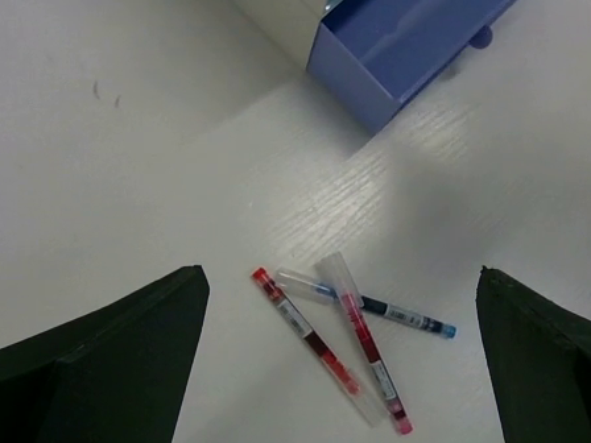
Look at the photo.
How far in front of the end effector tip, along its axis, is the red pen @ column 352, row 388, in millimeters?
Approx. 63 mm.
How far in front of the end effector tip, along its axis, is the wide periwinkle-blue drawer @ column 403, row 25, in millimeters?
Approx. 315 mm.
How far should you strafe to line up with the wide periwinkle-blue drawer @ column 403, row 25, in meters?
0.045 m to the right.
